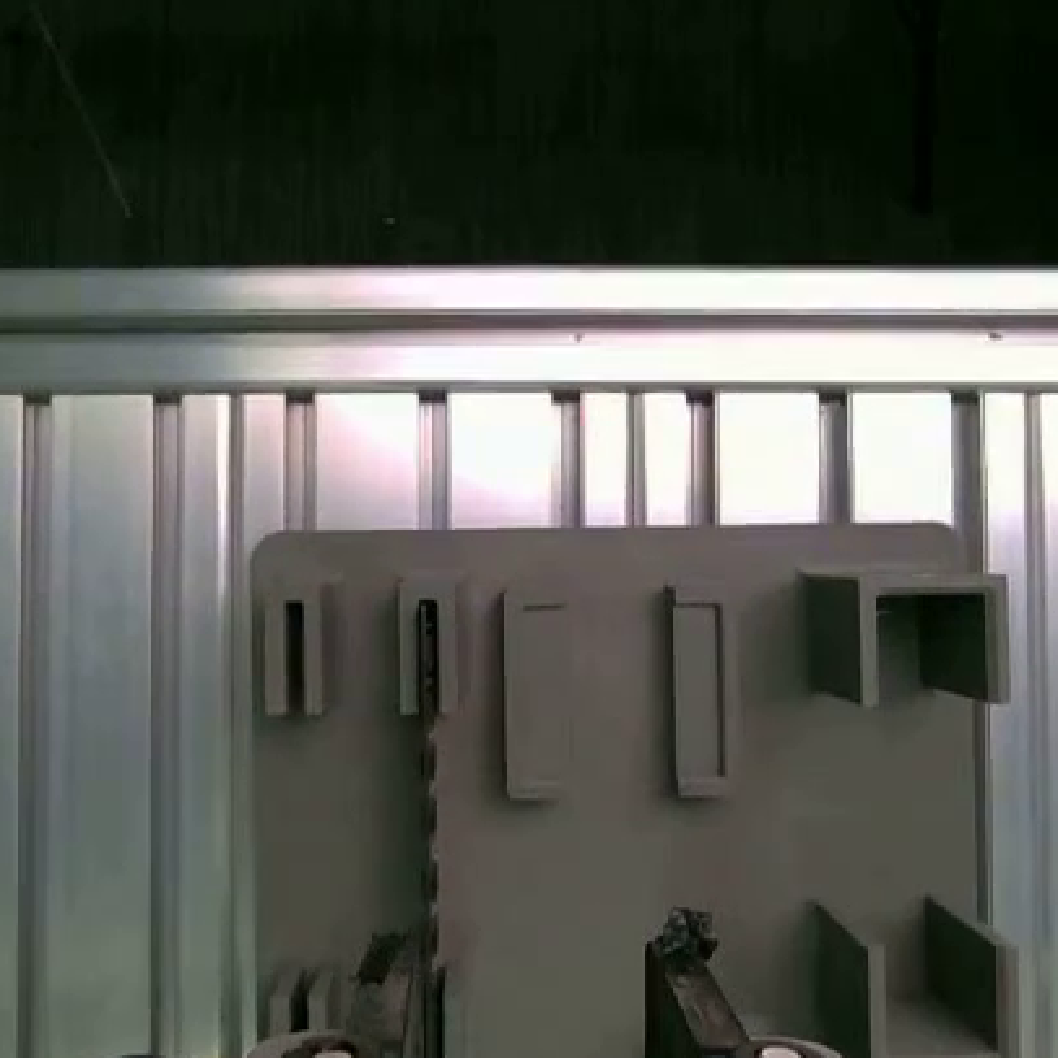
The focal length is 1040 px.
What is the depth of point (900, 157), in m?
1.093
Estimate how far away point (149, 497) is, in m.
0.306
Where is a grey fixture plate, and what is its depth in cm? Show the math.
Pixel: (648, 744)
Opposite edges: (255, 836), (981, 825)
Span in the image = √((981 − 255)² + (836 − 825)²) = 726 px
Actual span ≈ 21.0 cm
Distance = focal length × actual span ÷ span in the image = 1040 × 21.0 ÷ 726 = 30.1 cm
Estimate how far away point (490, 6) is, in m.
1.099
